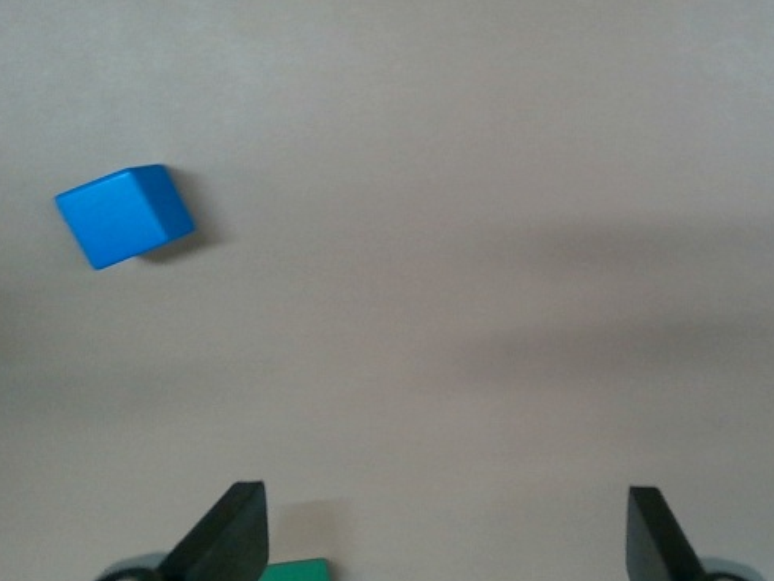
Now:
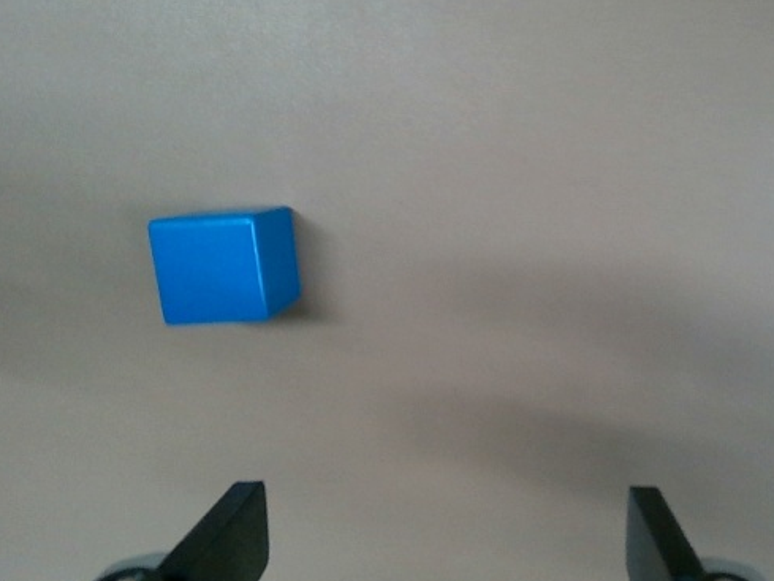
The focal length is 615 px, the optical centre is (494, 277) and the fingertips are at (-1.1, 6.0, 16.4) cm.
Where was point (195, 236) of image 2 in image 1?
[93, 197]
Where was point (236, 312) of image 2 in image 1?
[145, 246]
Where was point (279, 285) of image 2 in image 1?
[174, 223]
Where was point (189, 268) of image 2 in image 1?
[97, 222]
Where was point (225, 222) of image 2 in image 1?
[111, 180]
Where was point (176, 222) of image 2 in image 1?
[75, 192]
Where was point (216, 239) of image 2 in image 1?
[109, 196]
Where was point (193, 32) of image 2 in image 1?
[37, 53]
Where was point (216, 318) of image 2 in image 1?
[132, 255]
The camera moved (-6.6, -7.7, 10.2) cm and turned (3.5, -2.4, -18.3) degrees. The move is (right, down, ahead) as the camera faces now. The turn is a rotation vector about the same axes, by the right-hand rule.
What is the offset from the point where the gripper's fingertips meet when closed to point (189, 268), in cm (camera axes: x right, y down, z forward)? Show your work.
In image 1: (97, 222)
Lens distortion: small
With the camera's turn undone = (97, 222) rotated by (-3.5, 2.4, 18.3) degrees = (166, 146)
Parallax in y = 146 - 268 = -122 px
Pixels from centre = 146 - 277 = -131 px
Depth = (focal length * move down - pixels from centre * move ahead) / parallax = (615 * (-7.7) - (-131) * 10.2) / (-122) = (-4735.5 - (-1336.2)) / (-122) = -3399.3 / (-122) = 27.9 cm
Right of the camera ≈ -14.0 cm
Down from the camera ≈ -0.4 cm
From the fingertips = (right, down, depth) - fingertips = (-14.0, -0.4, 27.9) - (-1.1, 6.0, 16.4) = (-12.9, -6.4, 11.5) cm
Would closing now pinch that exact spot? no
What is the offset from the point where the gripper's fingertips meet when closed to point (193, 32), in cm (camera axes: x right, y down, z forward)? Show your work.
In image 1: (37, 53)
Lens distortion: too large to triangulate
Depth ≈ 30.1 cm
Right of the camera ≈ -14.9 cm
Down from the camera ≈ -12.2 cm
From the fingertips = (right, down, depth) - fingertips = (-14.9, -12.2, 30.1) - (-1.1, 6.0, 16.4) = (-13.8, -18.2, 13.7) cm
Would closing now pinch that exact spot? no
